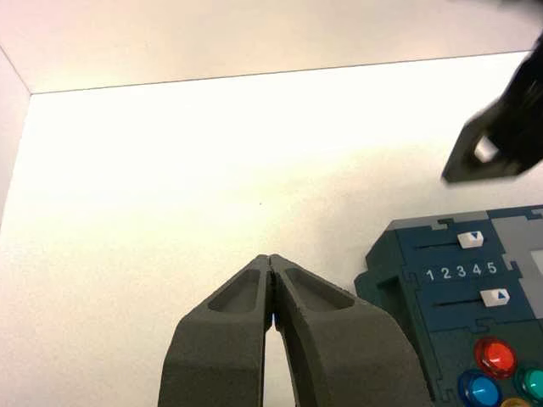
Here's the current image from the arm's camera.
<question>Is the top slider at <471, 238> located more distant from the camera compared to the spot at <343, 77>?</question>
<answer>No.</answer>
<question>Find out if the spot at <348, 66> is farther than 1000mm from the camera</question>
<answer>No.</answer>
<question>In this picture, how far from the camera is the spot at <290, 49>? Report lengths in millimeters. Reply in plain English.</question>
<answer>About 564mm from the camera.</answer>
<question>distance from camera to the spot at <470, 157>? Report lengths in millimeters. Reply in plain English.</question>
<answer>That's 291mm.</answer>
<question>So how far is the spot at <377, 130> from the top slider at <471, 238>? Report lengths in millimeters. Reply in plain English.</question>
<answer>235mm or so.</answer>
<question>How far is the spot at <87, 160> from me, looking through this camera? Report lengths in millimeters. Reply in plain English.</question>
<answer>About 503mm from the camera.</answer>
